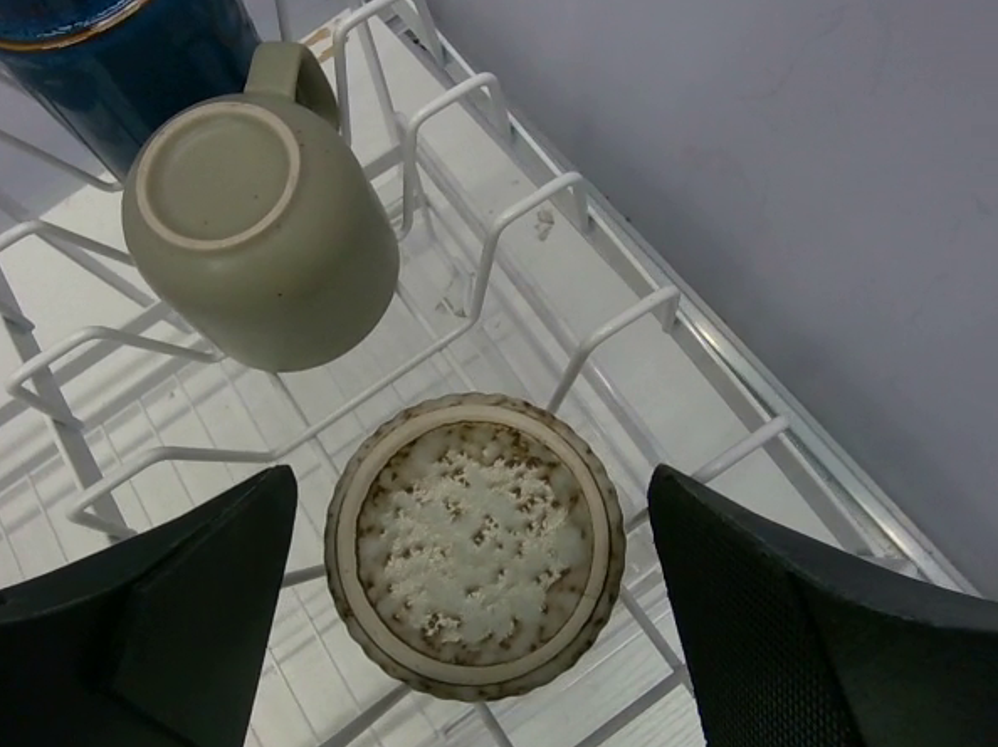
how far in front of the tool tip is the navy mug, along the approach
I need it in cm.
8 centimeters

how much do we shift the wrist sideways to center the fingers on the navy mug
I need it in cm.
left: 9 centimeters

